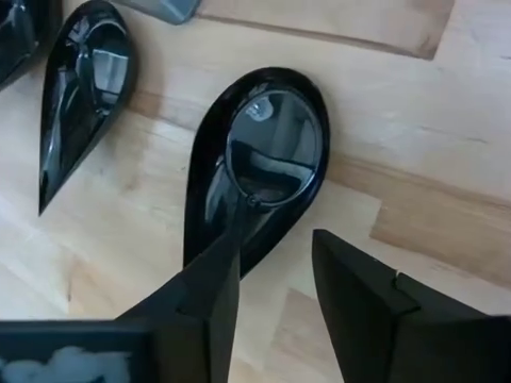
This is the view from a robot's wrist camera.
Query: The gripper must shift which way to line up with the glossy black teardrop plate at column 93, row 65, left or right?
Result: left
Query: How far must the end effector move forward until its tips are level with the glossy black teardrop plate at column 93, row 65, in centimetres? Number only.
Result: 6.7
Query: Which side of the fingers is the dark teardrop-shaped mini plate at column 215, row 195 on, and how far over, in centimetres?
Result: left by 2.4
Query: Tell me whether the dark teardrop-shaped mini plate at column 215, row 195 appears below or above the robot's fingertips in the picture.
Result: above
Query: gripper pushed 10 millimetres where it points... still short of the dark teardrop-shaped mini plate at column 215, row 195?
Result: yes
